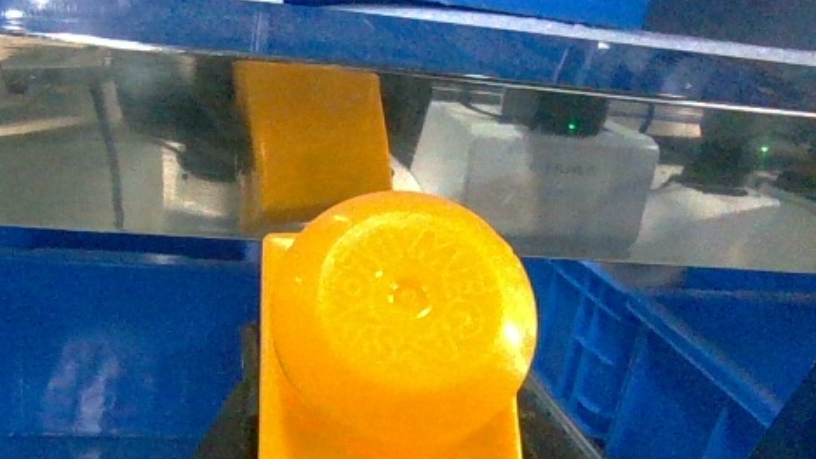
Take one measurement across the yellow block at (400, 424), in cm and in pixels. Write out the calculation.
Physical size ~ 2.8 cm
Edge pixels: (261, 424), (517, 424)
Size in the image = 517 - 261 = 256 px
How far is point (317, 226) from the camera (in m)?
0.074
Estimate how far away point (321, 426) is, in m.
0.073
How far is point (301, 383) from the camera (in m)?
0.069
